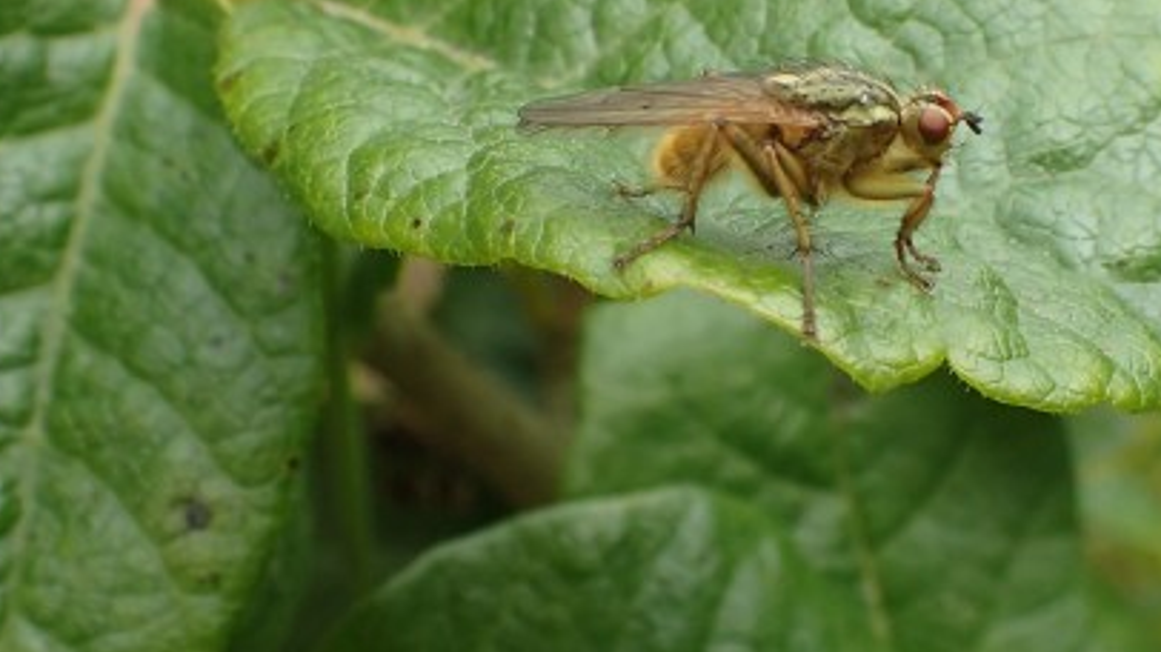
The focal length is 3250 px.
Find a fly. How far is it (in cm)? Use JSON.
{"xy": [784, 147], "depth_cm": 8.4}
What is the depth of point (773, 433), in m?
0.10
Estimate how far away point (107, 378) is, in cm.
8.0
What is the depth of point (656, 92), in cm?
7.9
